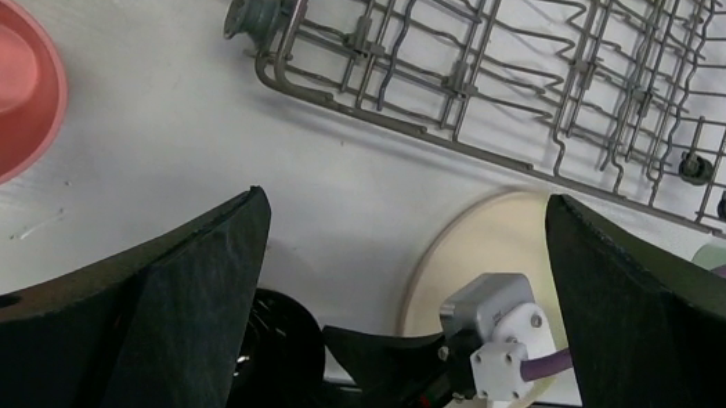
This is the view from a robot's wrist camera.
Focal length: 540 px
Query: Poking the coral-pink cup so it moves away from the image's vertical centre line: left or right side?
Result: right
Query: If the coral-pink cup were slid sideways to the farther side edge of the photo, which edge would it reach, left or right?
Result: right
